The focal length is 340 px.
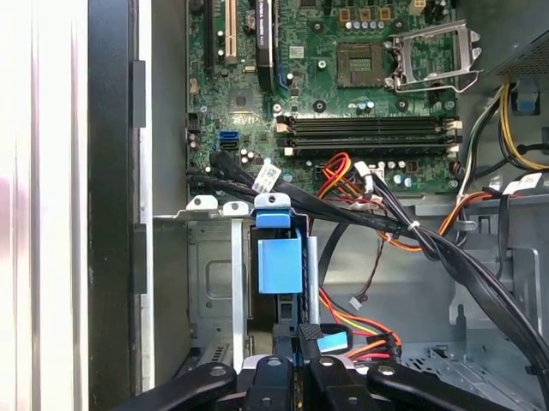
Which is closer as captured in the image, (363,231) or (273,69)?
(273,69)

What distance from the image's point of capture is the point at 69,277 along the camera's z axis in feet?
1.06

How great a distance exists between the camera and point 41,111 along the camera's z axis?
0.33m

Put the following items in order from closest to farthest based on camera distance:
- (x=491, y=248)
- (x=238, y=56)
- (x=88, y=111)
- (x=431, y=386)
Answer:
1. (x=431, y=386)
2. (x=88, y=111)
3. (x=491, y=248)
4. (x=238, y=56)

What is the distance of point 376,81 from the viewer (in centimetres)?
30.8

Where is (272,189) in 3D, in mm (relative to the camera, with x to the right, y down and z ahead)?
(0, -14, 236)

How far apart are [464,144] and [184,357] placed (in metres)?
0.31

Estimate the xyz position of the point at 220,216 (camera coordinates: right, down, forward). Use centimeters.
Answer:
(-2.6, 0.4, 17.3)

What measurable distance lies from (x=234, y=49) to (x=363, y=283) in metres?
0.24

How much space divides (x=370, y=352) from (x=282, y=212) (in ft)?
0.30

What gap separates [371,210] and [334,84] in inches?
4.89

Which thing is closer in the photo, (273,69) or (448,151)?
(273,69)

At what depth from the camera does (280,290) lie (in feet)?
0.54

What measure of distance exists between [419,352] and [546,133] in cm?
23.7

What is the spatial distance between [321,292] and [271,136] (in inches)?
5.75

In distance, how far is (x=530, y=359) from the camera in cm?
18.9

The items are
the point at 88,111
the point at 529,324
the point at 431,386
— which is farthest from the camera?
the point at 529,324

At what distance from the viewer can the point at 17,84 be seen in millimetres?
330

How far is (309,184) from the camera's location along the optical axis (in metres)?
0.30

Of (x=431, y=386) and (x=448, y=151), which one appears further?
(x=448, y=151)

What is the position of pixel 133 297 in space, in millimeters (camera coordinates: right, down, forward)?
(-62, 40, 152)

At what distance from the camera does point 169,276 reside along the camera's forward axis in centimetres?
25.5

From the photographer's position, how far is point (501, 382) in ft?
0.84
